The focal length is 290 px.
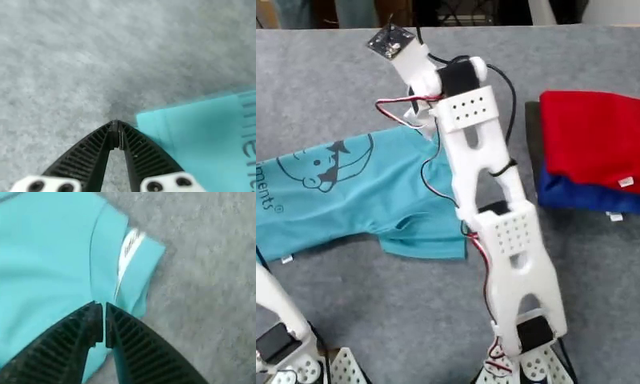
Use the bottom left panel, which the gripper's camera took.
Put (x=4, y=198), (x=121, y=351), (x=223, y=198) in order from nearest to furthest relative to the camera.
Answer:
(x=121, y=351) → (x=4, y=198) → (x=223, y=198)

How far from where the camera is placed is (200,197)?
21.8cm

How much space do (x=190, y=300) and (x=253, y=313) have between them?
57 mm

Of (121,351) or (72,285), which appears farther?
(72,285)

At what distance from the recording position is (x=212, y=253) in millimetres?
229

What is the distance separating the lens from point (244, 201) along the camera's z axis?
0.225 meters

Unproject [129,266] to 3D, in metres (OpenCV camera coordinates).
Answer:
(0.001, -0.016, 0.213)

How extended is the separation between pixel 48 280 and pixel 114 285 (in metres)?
0.047

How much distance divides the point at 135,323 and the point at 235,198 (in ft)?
0.511

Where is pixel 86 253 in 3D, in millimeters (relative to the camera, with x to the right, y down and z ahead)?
(-30, -25, 206)

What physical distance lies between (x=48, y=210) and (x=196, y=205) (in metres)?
0.111

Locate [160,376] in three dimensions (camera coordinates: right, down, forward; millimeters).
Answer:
(10, 27, 93)

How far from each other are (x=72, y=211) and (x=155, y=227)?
0.063 metres

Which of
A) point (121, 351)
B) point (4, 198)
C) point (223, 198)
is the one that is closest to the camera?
point (121, 351)

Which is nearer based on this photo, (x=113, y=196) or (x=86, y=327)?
(x=86, y=327)

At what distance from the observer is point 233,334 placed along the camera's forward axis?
247mm

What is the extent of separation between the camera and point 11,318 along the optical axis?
0.199 m

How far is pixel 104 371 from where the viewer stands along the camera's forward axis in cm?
23.4

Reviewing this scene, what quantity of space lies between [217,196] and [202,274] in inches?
2.41

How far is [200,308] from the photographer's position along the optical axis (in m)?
0.237

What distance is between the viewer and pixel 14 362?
0.093 metres

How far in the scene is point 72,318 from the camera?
11.9cm

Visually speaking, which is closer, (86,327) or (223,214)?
(86,327)
